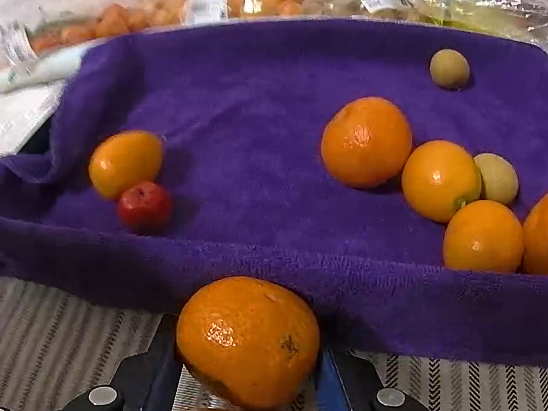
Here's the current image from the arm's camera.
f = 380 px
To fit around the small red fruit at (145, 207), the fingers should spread twenty-five millimetres.
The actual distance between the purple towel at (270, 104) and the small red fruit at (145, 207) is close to one hundred nine millimetres.
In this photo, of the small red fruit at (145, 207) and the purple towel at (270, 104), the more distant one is the purple towel.
